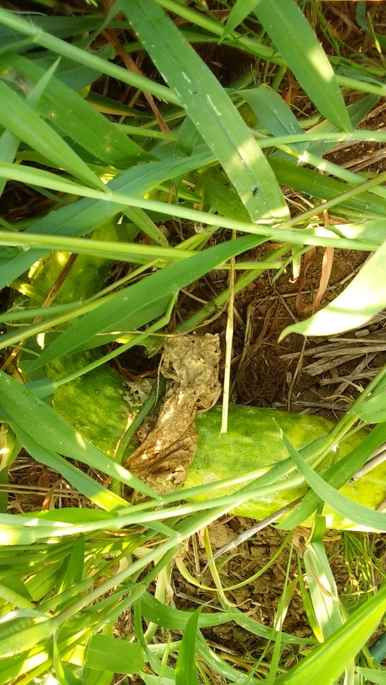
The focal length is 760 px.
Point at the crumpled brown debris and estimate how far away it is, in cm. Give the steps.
Pixel: (179, 410)
Opposite edges: (154, 488), (205, 334)
Size in pixels = sqrt((205 - 154)**2 + (488 - 334)**2) = 162 px
Actual size ~ 9.9 cm
Depth = focal length * actual size / size in pixels = 760 * 9.9 / 162 = 46.4 cm
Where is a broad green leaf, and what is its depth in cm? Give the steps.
Pixel: (142, 299)
Opposite edges: (31, 367), (257, 236)
Size in pixels = sqrt((257 - 31)**2 + (367 - 236)**2) = 261 px
Actual size ~ 12.8 cm
Depth = focal length * actual size / size in pixels = 760 * 12.8 / 261 = 37.3 cm
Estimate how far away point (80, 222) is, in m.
0.37
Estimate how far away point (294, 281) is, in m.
0.52
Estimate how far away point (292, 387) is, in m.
0.52
